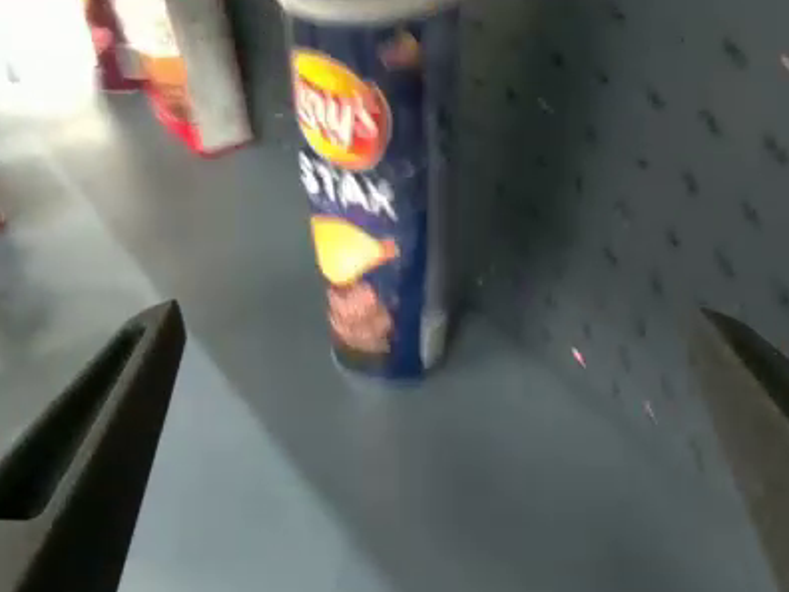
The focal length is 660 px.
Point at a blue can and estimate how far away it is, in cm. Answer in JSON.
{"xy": [369, 34], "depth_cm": 23.0}
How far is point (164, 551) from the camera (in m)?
0.32
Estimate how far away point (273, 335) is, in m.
0.42
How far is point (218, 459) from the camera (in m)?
0.35
